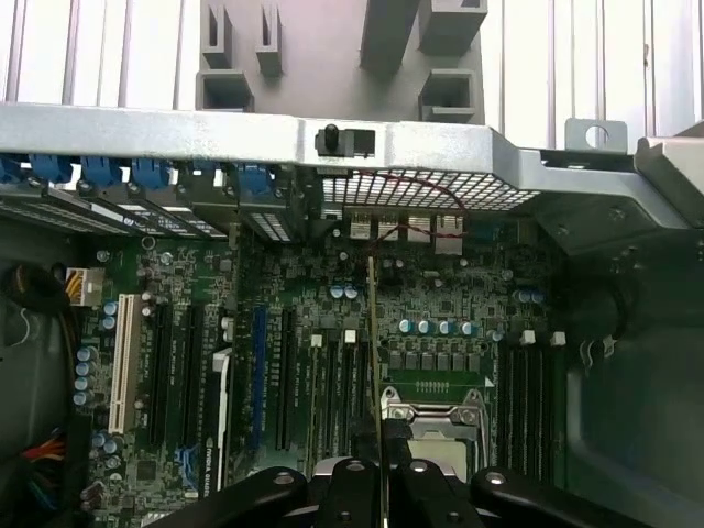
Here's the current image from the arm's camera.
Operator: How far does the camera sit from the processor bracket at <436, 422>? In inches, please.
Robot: About 11.0 inches
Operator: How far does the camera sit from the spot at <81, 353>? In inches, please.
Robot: About 10.7 inches
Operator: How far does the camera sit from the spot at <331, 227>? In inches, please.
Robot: About 11.5 inches
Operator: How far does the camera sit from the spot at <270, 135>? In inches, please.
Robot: About 5.6 inches
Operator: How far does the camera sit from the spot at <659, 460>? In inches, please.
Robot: About 8.3 inches
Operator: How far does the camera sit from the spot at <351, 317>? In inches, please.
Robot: About 11.2 inches
